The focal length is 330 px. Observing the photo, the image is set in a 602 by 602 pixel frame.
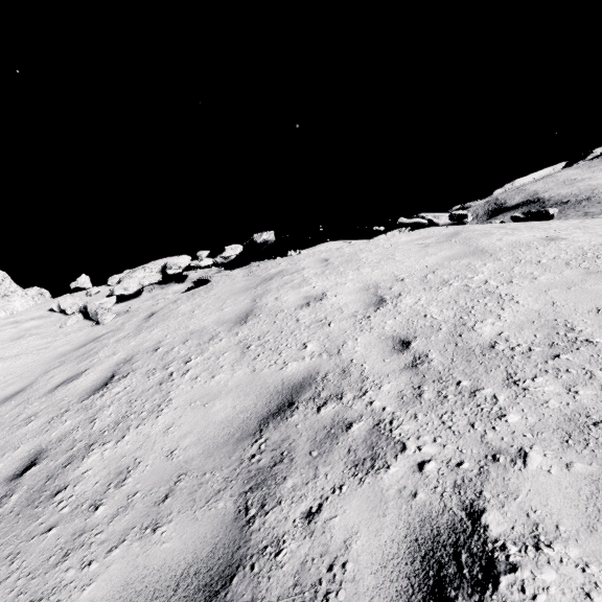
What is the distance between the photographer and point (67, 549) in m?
2.32

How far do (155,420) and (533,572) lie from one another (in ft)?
11.0

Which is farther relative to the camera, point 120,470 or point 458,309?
point 458,309

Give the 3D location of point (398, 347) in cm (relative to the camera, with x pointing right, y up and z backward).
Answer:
(104, -49, -353)

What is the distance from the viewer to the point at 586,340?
2695 mm

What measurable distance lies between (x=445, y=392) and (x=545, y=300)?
6.17ft

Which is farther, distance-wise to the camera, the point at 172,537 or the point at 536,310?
the point at 536,310

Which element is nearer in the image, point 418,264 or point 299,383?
point 299,383

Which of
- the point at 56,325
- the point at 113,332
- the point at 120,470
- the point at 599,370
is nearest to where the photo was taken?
the point at 599,370

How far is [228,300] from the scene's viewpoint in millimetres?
6664

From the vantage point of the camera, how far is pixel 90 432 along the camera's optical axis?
3.80 metres

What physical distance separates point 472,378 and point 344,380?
1.13 meters

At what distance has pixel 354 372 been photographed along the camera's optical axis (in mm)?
3333

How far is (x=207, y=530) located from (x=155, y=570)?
311mm

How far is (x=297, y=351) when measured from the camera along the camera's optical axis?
399 centimetres

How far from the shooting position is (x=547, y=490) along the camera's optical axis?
5.20 feet

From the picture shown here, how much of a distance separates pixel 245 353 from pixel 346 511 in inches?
108

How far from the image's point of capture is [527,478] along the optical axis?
1680 mm

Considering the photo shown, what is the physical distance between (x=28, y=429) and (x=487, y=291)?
6.04 meters

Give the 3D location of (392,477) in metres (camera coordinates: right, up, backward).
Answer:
(0.54, -1.03, -1.97)

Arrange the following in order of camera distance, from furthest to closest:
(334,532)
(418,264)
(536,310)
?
(418,264) → (536,310) → (334,532)

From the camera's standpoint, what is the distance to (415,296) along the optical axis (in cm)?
468

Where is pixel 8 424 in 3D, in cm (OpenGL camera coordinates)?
(-393, -167, -461)
